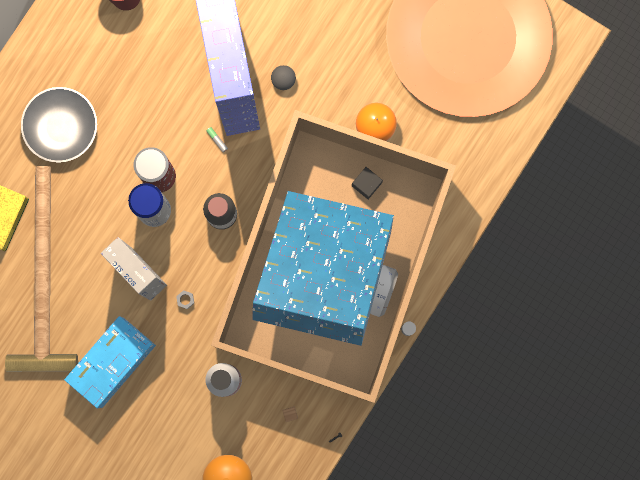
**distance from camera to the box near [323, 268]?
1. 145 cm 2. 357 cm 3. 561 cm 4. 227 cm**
4

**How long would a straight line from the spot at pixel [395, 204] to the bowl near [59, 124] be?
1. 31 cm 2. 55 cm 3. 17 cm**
2

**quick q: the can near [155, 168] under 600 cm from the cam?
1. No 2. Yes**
2

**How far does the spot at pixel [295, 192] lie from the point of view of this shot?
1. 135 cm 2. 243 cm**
2

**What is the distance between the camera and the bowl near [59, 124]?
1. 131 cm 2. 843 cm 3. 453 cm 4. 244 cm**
4

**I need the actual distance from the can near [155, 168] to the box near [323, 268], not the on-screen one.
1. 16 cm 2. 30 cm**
2

